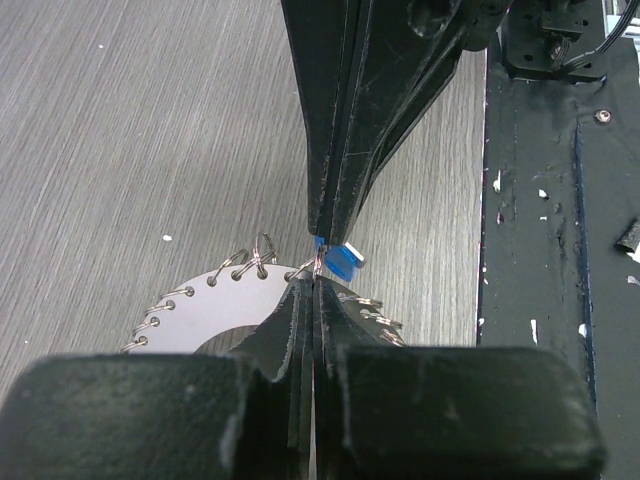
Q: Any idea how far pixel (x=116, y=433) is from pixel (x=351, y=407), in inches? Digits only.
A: 0.7
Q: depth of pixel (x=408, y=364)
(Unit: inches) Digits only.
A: 1.3
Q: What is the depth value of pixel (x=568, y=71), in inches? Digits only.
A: 10.2
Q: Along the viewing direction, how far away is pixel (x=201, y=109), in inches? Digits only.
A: 10.8
